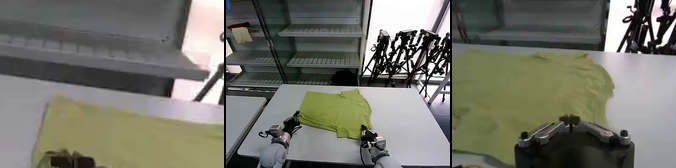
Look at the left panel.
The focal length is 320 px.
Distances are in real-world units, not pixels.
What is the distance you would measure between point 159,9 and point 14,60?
2.105 ft

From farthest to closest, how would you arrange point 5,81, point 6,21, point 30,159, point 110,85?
point 110,85 → point 6,21 → point 5,81 → point 30,159

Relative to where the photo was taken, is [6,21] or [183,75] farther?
[6,21]

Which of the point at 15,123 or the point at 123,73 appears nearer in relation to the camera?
the point at 15,123

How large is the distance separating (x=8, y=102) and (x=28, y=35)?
74.0cm

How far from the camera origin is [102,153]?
0.358m

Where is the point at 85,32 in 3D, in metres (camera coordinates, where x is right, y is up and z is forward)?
(-0.115, 0.216, 1.335)

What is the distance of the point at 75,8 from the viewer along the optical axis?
131.4cm

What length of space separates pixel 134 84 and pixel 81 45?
375 mm

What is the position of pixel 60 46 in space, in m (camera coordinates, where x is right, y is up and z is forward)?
(-0.177, 0.126, 1.068)

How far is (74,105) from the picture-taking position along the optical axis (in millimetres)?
465

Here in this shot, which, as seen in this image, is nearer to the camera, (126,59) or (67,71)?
(126,59)

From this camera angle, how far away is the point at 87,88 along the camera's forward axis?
1.819ft

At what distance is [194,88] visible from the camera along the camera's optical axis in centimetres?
153.5

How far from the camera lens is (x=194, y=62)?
1208 millimetres

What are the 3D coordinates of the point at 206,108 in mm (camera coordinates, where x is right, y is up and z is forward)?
(152, -41, 566)

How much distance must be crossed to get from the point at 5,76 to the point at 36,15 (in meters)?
0.829

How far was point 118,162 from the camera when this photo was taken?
0.348m

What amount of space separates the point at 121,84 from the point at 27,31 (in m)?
0.466

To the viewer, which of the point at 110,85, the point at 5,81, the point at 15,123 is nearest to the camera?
the point at 15,123

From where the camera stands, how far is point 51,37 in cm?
117.0

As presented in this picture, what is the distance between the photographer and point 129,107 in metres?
0.505

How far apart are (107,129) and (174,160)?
88 millimetres
